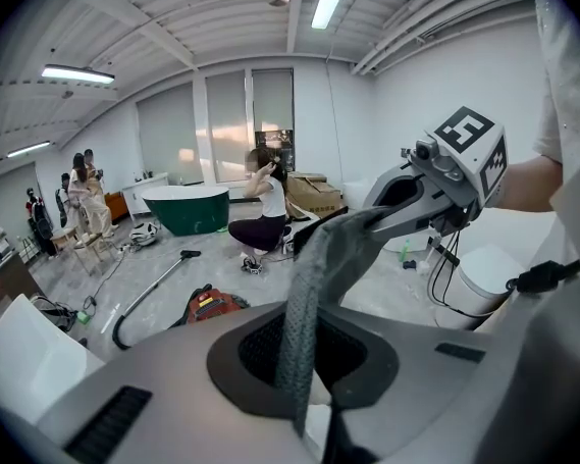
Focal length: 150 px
Where in the image can you see the vacuum cleaner?
Answer: (214, 304)
